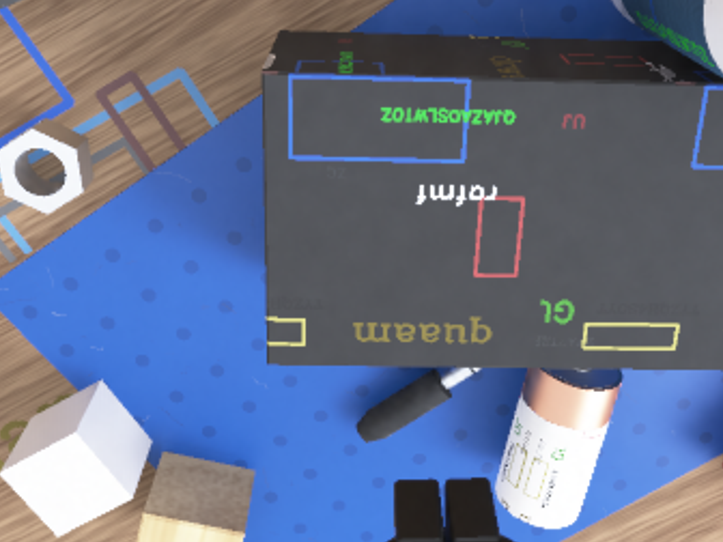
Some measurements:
Is the nut at x=31, y=181 set back farther from the camera than the box at x=584, y=211?

yes

How far does the box at x=584, y=211 sit from the plug at x=409, y=403 in centimetres?

11.6 centimeters

How far from the camera would you say the cube at x=78, y=459 is in centimetres?

31.3 centimeters

Report the depth value at the block at x=192, y=530. Measure in centimetres.

32.2 centimeters

In this picture, how far from the camera is the battery at x=556, y=441 in centimetres?

31.3 centimeters

Of the plug at x=409, y=403 and the surface at x=437, y=276, which is a longer way from the camera?

the plug at x=409, y=403

Compare the depth of the surface at x=252, y=97 and the surface at x=334, y=420. Which is farther?

the surface at x=334, y=420

